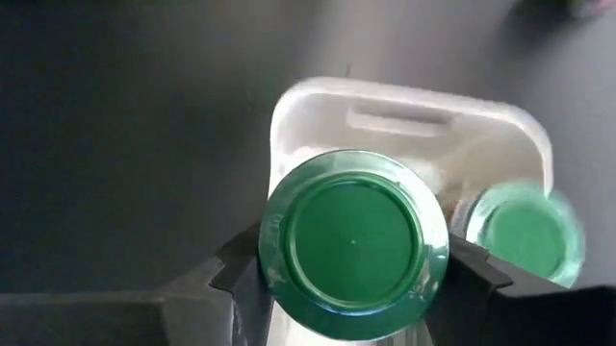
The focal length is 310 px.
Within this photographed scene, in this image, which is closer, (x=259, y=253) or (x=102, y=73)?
(x=259, y=253)

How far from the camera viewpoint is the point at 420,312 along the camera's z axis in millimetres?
72

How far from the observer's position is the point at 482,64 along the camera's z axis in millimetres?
264

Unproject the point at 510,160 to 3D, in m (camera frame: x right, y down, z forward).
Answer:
(0.108, -0.007, 0.168)

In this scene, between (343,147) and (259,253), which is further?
(343,147)

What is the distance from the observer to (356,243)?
2.90 inches

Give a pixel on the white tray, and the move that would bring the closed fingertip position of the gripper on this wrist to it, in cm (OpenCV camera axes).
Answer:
[404, 111], offset (3.8, -5.1, 5.4)

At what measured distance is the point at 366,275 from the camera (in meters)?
0.073

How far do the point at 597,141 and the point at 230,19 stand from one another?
0.320 metres

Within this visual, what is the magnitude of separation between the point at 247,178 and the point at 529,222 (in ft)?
0.539

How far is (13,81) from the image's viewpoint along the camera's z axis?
21.8 cm

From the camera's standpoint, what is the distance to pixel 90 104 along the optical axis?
0.220 meters

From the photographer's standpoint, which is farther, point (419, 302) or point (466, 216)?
point (466, 216)

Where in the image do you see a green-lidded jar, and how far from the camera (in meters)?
(355,241), 0.074 meters

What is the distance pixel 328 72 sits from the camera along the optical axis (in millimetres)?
246

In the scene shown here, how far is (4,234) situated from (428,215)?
0.253 m

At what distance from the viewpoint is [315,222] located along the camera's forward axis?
75mm

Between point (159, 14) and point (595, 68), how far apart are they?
1.235 ft

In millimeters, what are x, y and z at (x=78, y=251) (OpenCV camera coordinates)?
(-148, 50, 196)
